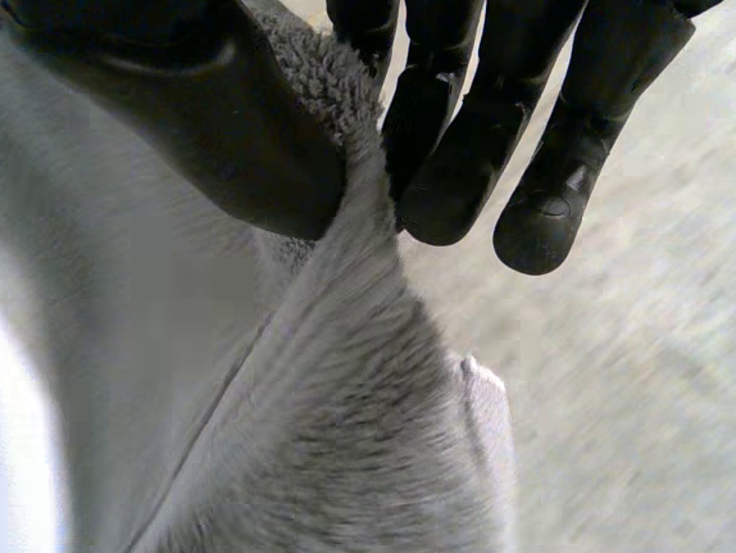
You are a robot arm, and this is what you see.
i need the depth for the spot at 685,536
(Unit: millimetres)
463 millimetres, roughly.
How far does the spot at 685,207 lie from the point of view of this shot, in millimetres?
Roughly 550 millimetres.
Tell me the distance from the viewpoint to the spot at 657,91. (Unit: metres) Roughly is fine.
That's 0.60 metres.
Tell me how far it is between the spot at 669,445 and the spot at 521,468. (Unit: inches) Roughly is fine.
It comes to 6 inches.
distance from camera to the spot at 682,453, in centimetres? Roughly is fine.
Somewhere near 48 centimetres.
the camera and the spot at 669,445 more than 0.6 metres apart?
No.
